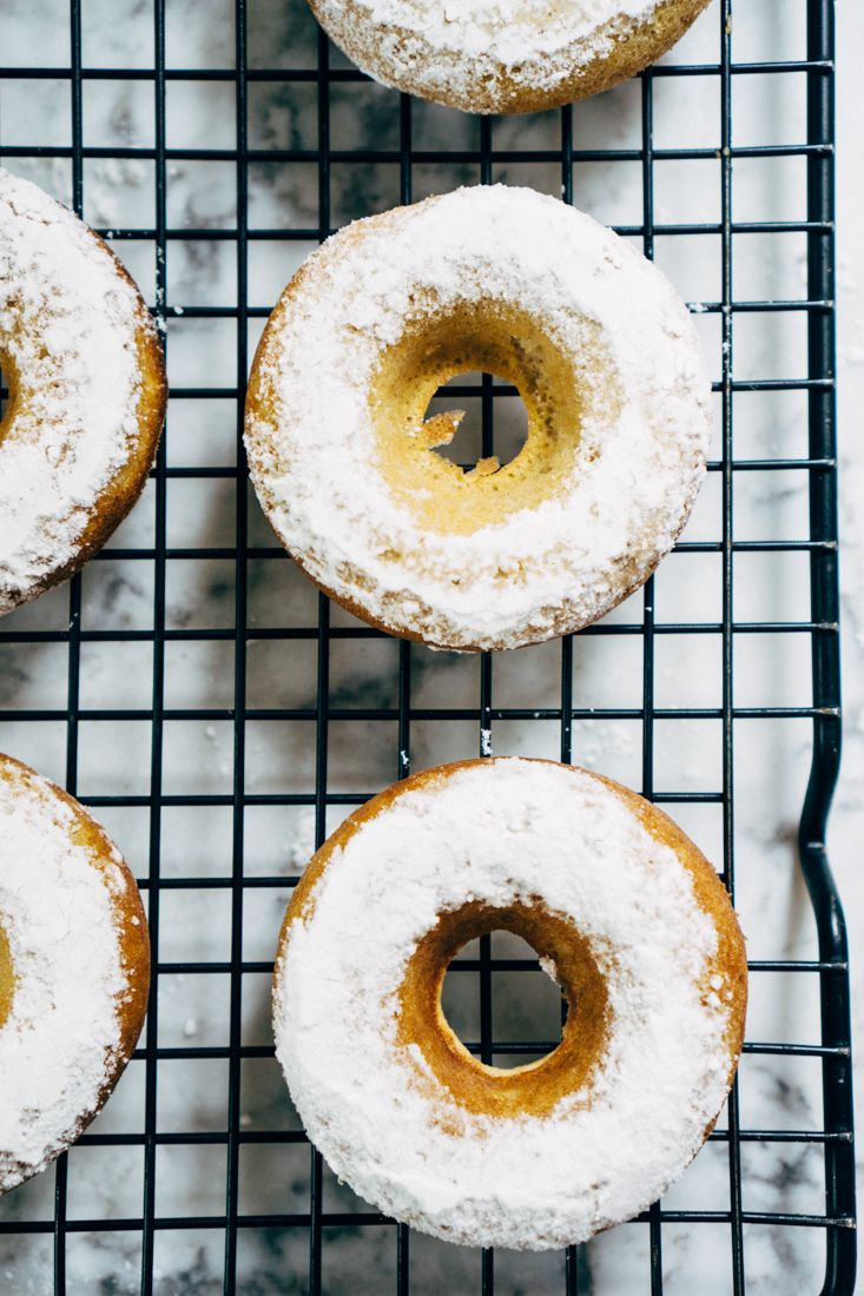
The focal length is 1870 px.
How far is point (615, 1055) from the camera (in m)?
0.306
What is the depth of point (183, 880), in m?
0.336
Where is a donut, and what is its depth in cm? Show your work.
Location: (581, 933)
Endpoints: (512, 759), (512, 1244)
Apparent size = 1244 - 759 = 485 px
Real size ~ 8.0 cm
Depth = focal length * real size / apparent size = 1870 * 8.0 / 485 = 30.8 cm
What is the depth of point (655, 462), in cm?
30.7
